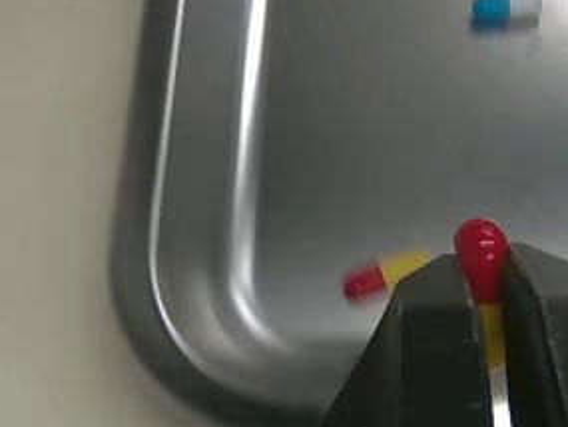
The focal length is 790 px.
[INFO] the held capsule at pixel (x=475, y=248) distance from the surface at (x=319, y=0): 0.157 m
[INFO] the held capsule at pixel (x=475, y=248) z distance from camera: 0.094 m
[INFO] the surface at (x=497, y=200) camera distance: 0.201 m
